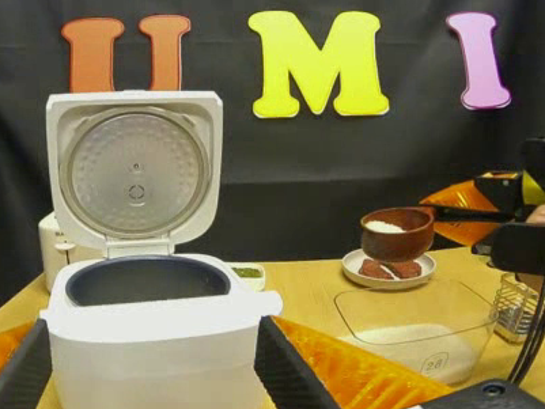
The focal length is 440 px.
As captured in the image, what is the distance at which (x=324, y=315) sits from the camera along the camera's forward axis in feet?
2.280

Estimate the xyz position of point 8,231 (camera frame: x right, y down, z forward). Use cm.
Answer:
(-63.9, 9.8, 92.2)

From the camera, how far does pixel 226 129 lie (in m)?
0.978

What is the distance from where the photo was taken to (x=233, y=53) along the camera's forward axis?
94.6 centimetres

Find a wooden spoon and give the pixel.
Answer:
(397,233)

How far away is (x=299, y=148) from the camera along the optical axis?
1.012m

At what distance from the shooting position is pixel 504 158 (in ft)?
3.641

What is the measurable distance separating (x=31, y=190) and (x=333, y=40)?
0.845 meters

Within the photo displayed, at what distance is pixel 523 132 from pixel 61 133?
3.920 ft

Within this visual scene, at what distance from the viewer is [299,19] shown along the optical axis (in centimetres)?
95.4

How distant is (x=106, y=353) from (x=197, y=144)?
12.25 inches

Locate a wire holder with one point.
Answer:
(515, 306)

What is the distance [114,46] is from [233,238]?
0.585m

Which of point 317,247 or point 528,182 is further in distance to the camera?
point 317,247

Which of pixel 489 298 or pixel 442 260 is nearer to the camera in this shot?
pixel 489 298

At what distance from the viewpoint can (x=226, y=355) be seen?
34.7 cm

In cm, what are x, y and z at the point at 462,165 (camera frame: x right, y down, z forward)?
(51.7, -9.7, 108.1)

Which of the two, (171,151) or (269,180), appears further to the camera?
(269,180)

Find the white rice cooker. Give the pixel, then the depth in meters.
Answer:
(155,367), 0.323 meters

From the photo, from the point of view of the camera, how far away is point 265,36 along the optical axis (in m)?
0.948
